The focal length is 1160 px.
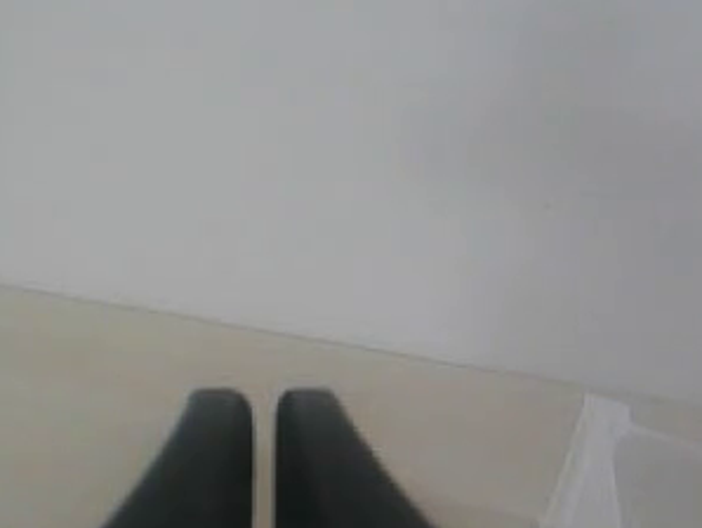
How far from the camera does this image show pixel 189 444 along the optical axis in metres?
0.100

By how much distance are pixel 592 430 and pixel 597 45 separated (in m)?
0.188

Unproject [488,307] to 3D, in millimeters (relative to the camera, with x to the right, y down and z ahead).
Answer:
(72, 23, 617)

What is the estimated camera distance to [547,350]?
2.056 ft

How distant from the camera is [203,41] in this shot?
22.08 inches

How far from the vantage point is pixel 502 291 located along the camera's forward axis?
0.612 meters

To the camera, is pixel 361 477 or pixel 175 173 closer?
pixel 361 477

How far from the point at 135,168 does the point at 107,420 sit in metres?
0.132

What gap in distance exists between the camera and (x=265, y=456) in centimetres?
10.6

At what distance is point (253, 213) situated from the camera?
1.976ft

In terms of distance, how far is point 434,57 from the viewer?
557mm

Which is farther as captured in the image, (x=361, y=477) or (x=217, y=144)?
(x=217, y=144)

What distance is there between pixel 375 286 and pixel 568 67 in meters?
0.152

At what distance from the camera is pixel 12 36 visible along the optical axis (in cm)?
56.8

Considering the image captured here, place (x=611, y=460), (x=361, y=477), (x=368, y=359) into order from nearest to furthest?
(x=361, y=477) < (x=611, y=460) < (x=368, y=359)

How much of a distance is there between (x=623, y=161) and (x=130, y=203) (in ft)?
0.823

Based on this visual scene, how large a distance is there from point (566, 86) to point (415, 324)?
0.495 ft

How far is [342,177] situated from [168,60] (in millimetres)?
106

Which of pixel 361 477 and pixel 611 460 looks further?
pixel 611 460

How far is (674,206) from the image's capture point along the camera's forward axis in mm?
583

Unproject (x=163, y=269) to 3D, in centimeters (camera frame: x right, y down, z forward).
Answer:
(-10.1, 0.3, 62.2)

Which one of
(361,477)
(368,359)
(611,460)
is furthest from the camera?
(368,359)

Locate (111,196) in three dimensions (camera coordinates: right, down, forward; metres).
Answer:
(-0.126, -0.035, 0.604)
